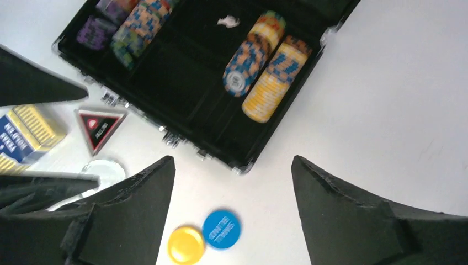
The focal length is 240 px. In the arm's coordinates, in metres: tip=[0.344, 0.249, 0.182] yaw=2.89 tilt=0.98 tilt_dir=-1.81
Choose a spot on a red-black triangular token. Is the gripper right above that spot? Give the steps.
Red-black triangular token: at (100, 121)
Going straight down, the gripper lands at: (235, 156)
Offset right in the image ≈ -0.187 m
Offset up in the image ≈ 0.047 m
Image right, in the arm's axes = (cos(yaw), sin(yaw)) = (cos(2.89), sin(2.89)) = (-0.969, 0.249)
Image up, in the arm's axes = (-sin(yaw), cos(yaw)) = (-0.249, -0.969)
Move = offset right × image right + offset up × image up = -0.187 × (-0.969, 0.249) + 0.047 × (-0.249, -0.969) = (0.170, -0.092) m
New position = tip + move = (0.344, 0.249) + (0.170, -0.092) = (0.514, 0.157) m
Length of the move = √(0.170² + (-0.092)²) = 0.193 m
Lined up (within 0.02 m)? 0.193 ≥ 0.02, so no
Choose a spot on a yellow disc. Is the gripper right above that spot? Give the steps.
Yellow disc: at (186, 242)
Going straight down, the gripper lands at: (235, 156)
Offset right in the image ≈ -0.065 m
Offset up in the image ≈ -0.113 m
Image right, in the arm's axes = (cos(yaw), sin(yaw)) = (cos(2.89), sin(2.89)) = (-0.969, 0.249)
Image up, in the arm's axes = (-sin(yaw), cos(yaw)) = (-0.249, -0.969)
Move = offset right × image right + offset up × image up = -0.065 × (-0.969, 0.249) + (-0.113) × (-0.249, -0.969) = (0.091, 0.093) m
New position = tip + move = (0.344, 0.249) + (0.091, 0.093) = (0.435, 0.342) m
Length of the move = √(0.091² + 0.093²) = 0.130 m
Lined up (within 0.02 m)? 0.130 ≥ 0.02, so no
